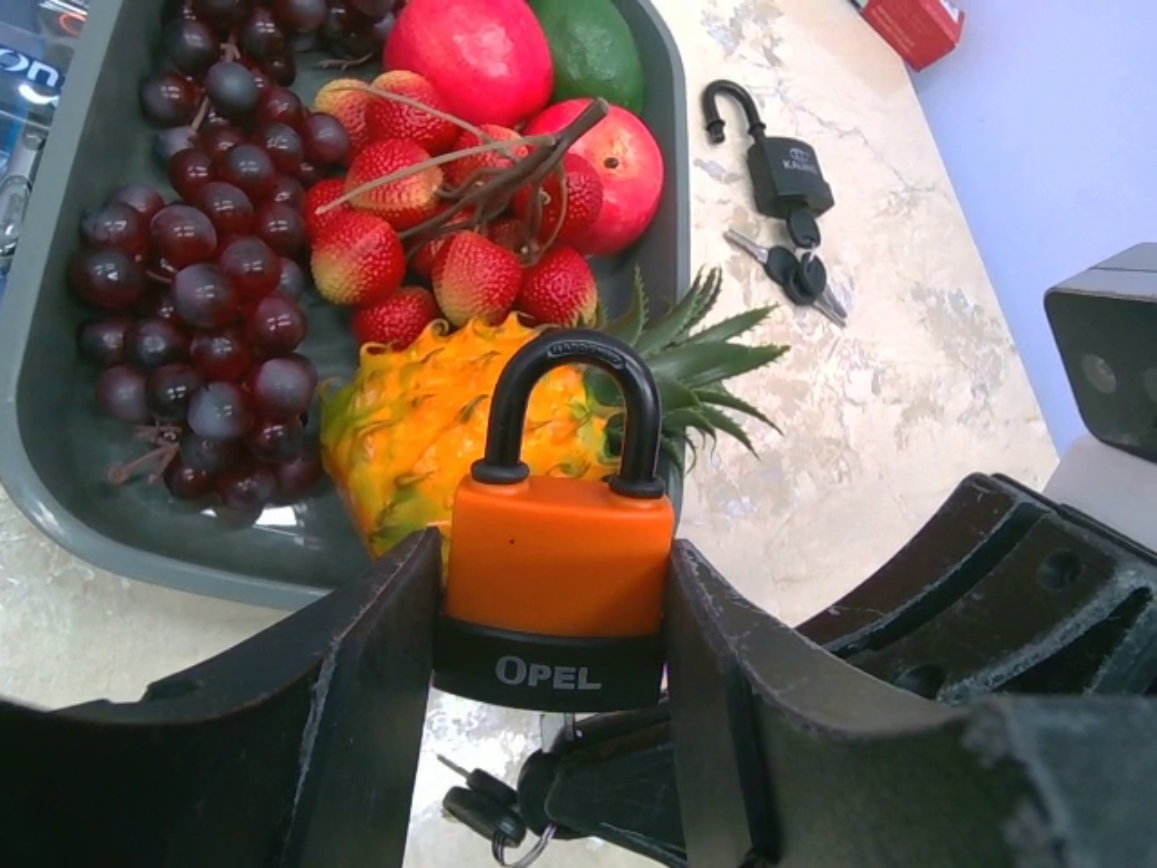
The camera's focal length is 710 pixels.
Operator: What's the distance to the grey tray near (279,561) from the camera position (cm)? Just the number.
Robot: 28.2
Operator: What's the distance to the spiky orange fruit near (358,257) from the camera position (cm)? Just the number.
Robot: 27.2
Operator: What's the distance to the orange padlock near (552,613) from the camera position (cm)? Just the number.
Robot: 13.0
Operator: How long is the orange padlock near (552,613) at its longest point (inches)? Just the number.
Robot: 2.7
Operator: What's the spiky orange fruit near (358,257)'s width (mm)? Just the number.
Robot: 35
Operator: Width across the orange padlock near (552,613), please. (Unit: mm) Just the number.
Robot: 40
